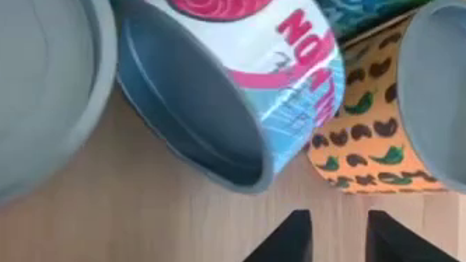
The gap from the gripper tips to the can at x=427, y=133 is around five centimetres.
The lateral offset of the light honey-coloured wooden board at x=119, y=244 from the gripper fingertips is seven centimetres to the left.
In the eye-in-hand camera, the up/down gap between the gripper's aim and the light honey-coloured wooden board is two centimetres down.
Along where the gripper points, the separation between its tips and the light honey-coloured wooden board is three centimetres.
